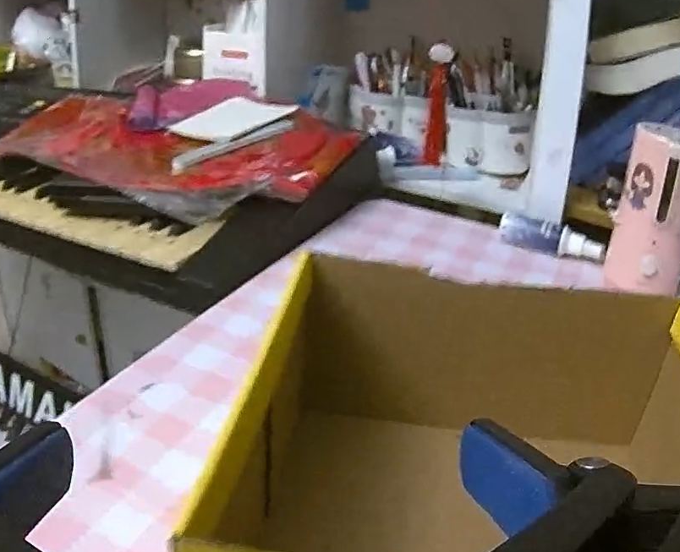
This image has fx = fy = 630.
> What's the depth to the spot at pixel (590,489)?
Maybe 9.0 centimetres.
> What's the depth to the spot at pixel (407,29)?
Maybe 95.2 centimetres.
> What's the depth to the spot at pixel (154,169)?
Maybe 63.9 centimetres.
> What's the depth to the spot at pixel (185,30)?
Maybe 112.1 centimetres.
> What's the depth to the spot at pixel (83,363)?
Maybe 126.8 centimetres.
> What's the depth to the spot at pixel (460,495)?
Maybe 35.3 centimetres.
